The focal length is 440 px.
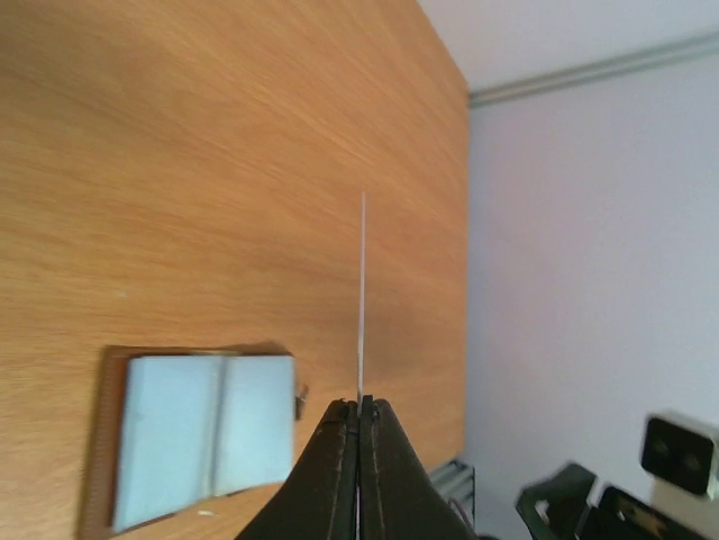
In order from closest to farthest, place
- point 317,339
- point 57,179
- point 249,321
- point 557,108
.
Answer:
point 57,179 → point 249,321 → point 317,339 → point 557,108

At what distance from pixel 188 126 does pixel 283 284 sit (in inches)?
5.77

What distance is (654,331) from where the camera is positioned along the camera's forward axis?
0.68 m

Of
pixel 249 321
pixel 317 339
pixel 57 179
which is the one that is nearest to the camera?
pixel 57 179

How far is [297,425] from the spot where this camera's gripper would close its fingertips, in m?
0.32

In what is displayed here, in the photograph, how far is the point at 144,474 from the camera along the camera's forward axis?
25.5 cm

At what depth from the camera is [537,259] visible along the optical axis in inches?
30.95

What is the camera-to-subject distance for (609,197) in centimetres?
74.5

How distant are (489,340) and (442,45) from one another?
528 mm

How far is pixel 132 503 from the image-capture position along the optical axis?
24.8cm

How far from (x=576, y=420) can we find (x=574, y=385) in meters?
0.06

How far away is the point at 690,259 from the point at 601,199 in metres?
0.16

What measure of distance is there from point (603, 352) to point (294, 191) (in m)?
0.59

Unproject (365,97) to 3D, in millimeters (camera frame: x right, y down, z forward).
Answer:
(12, -201, 520)

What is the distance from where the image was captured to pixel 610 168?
75.2 centimetres

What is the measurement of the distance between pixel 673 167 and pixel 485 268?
0.34m

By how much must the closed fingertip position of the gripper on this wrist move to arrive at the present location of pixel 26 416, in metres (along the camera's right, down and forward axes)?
(-0.164, 0.040, 0.120)

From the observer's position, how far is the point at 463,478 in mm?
754

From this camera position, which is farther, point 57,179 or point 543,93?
point 543,93

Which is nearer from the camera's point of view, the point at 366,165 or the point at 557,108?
the point at 366,165

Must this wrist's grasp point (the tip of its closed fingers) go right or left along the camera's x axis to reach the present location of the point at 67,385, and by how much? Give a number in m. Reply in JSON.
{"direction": "left", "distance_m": 0.154}

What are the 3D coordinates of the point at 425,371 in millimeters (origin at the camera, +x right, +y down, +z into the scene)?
(100, 151, 634)

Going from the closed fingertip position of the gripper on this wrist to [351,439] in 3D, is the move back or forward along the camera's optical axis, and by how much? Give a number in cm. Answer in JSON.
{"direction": "back", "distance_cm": 1.9}

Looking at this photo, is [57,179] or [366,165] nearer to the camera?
[57,179]

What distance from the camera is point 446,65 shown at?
772mm

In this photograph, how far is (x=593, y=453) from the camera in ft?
2.29

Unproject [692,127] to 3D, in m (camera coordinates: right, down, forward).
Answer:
(0.541, -0.223, 0.700)
